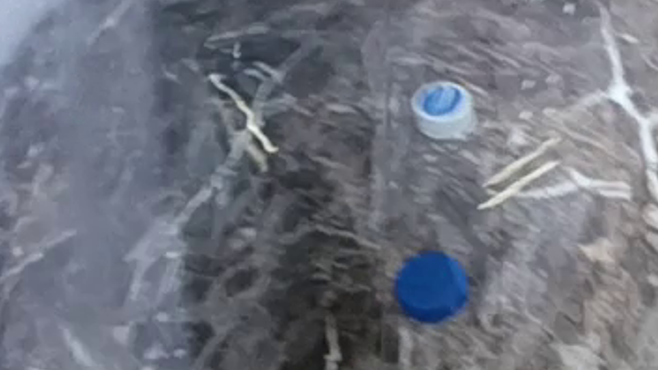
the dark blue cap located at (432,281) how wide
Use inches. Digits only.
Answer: 1.2
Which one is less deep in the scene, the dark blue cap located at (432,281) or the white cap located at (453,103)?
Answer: dark blue cap
